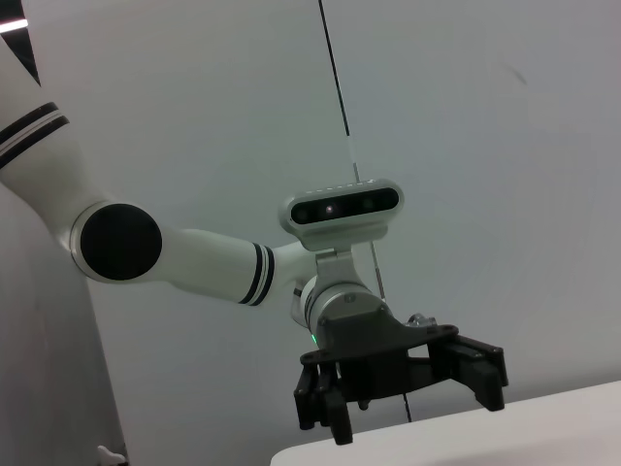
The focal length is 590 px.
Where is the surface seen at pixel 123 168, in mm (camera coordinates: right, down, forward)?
(-257, -87, 784)

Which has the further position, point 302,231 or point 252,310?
point 252,310

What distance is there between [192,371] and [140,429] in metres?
0.109

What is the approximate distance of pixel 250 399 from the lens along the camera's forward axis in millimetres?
809

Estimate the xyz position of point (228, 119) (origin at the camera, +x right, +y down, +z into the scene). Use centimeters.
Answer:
(-11.7, -15.1, 77.8)

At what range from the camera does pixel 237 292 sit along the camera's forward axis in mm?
528

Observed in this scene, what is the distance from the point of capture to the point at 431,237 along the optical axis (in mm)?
786

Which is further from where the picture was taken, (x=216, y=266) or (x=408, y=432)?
(x=408, y=432)

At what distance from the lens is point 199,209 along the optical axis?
0.787 meters

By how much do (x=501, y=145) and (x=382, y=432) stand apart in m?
0.402

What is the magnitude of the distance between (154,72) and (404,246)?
1.313 feet

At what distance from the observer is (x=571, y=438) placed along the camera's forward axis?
64.0 cm

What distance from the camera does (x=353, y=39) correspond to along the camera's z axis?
0.770 m

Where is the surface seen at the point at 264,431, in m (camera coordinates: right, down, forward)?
(-0.072, 0.271, 0.810)

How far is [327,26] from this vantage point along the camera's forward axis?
76.8 centimetres

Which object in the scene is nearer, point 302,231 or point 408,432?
point 302,231

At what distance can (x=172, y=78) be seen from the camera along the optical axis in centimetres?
77.3

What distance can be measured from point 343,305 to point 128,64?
0.505 meters

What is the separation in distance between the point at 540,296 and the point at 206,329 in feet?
1.479

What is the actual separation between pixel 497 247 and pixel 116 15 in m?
0.580

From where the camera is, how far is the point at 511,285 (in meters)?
0.784
